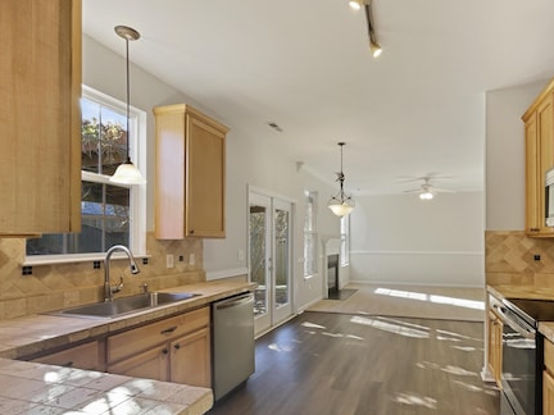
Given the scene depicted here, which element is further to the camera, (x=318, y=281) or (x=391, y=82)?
(x=318, y=281)

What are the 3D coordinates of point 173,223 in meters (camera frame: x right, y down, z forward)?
(-0.82, 0.15, 3.00)

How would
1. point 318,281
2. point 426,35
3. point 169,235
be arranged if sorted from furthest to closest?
point 318,281, point 169,235, point 426,35

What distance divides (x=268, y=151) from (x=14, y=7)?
162 inches

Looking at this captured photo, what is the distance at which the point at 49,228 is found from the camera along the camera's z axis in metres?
1.20

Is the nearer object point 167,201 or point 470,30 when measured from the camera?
point 470,30

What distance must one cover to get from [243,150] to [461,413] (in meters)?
3.63

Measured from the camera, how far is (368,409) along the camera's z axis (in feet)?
8.36

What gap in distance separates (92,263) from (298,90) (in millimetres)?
2230

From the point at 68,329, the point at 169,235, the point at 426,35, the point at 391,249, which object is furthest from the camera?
the point at 391,249

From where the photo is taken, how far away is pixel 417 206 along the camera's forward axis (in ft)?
32.0

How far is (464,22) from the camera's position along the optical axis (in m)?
2.24

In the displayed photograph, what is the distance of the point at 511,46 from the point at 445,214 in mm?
7716

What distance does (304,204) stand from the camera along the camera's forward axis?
257 inches

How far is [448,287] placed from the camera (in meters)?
8.98

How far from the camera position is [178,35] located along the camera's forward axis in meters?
2.63

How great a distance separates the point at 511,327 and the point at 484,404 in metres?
0.99

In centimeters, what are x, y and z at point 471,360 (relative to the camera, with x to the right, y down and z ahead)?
(216, 170, 347)

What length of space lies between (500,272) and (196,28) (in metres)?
3.18

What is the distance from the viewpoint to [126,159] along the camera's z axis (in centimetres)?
276

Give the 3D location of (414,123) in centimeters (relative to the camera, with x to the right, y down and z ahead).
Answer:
(165, -97, 409)

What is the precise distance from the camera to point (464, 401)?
8.43ft

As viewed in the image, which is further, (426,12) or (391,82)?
(391,82)
